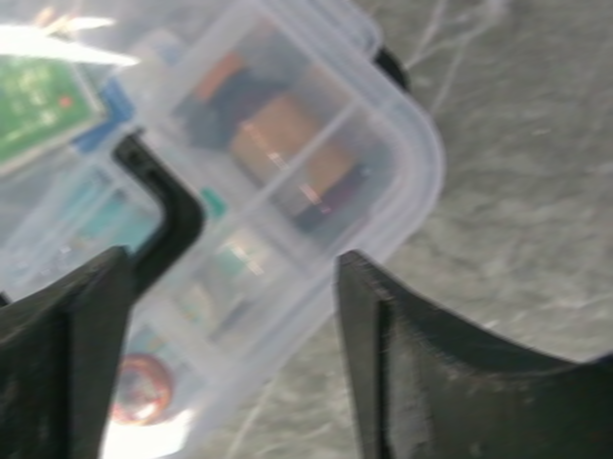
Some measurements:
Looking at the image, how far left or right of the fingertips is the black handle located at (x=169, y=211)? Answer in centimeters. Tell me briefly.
From here, 2.3 centimeters left.
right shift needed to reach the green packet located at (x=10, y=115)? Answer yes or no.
no
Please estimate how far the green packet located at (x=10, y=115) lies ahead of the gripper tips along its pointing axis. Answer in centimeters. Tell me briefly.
Around 5.6 centimeters to go.
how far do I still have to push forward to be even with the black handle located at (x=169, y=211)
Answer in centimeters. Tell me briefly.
About 2.2 centimeters along the axis.
